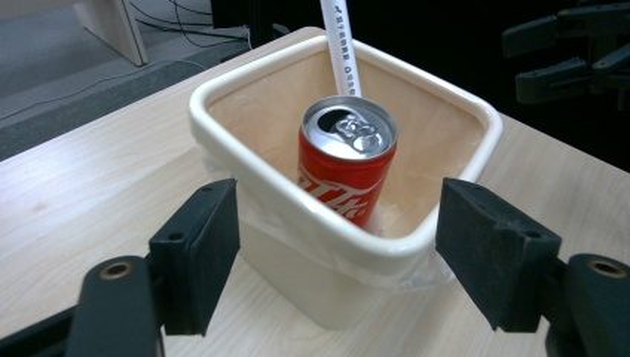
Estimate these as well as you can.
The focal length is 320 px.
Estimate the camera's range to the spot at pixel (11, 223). 0.286m
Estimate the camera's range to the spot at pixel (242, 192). 0.179m
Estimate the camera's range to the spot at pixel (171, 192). 0.326m
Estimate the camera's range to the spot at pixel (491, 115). 0.214m
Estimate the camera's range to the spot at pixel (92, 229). 0.291m
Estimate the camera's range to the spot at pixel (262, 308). 0.261m
